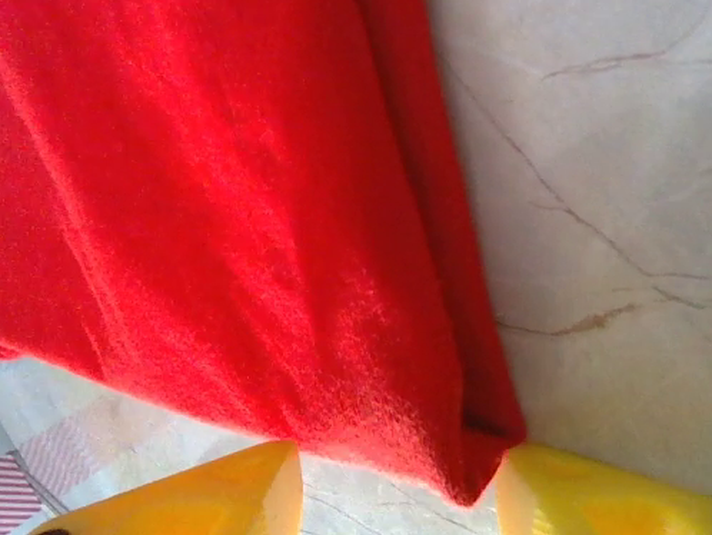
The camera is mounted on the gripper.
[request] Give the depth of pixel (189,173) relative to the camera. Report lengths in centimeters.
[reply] Somewhere near 10.1 centimeters.
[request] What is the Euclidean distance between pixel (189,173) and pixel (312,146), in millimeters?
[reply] That's roughly 34 millimeters.
